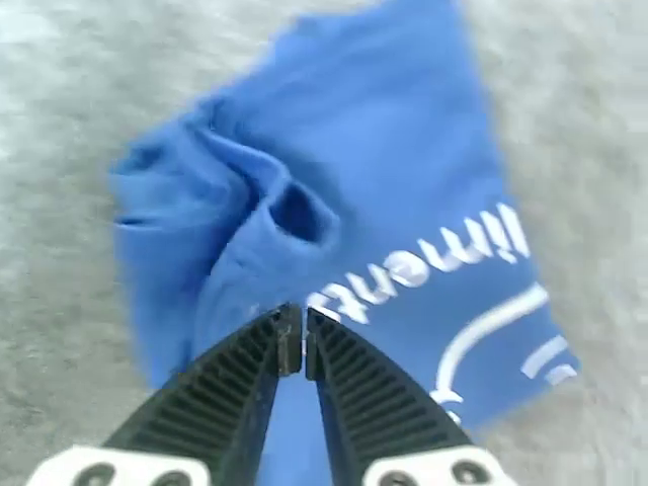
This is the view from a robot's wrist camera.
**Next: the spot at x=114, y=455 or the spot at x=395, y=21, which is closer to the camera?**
The spot at x=114, y=455.

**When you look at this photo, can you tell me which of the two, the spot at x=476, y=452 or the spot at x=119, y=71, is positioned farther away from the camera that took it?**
The spot at x=119, y=71.

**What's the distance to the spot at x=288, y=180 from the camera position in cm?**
15.1 cm.

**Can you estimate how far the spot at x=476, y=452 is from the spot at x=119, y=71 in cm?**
15.7 cm.

